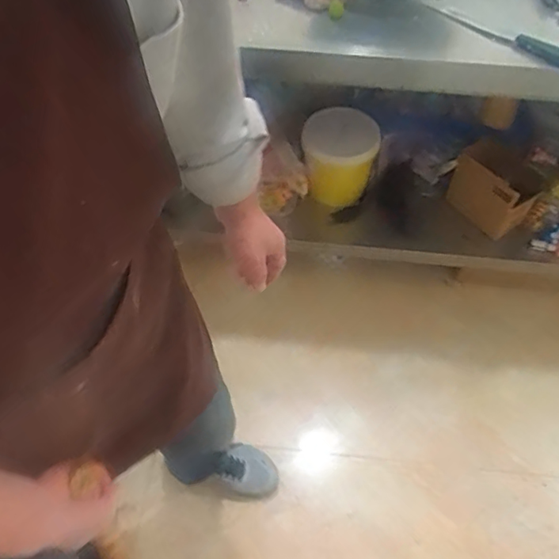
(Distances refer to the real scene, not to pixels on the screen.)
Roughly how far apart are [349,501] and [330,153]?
86.0cm

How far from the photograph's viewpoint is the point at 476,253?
1.40 metres

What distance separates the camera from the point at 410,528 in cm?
122.1

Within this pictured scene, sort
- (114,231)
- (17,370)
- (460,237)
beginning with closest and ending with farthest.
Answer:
1. (114,231)
2. (17,370)
3. (460,237)

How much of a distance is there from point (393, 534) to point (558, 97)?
0.97 meters

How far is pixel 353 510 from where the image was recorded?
1243 mm

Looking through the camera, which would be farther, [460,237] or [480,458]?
[460,237]

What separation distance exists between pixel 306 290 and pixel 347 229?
0.737ft

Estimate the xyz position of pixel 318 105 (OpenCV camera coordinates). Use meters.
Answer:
(0.109, -0.484, 1.477)

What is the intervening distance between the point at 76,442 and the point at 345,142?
3.440 ft

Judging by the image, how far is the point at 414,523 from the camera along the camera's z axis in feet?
4.02

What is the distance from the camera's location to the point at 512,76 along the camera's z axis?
90.9 cm

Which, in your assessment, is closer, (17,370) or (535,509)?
(17,370)

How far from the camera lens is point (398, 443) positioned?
52.10 inches

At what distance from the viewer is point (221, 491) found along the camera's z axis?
4.077 ft

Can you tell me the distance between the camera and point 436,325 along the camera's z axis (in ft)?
4.88

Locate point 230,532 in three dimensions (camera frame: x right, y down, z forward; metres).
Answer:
(-0.111, 0.569, 1.193)

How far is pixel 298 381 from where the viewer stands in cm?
141.7

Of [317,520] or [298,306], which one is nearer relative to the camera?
[317,520]

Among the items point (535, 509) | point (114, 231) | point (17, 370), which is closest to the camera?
point (114, 231)

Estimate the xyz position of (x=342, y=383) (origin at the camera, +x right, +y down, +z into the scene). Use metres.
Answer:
(0.168, 0.278, 1.414)

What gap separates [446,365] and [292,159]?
2.274 feet

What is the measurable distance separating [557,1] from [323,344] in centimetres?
94.2
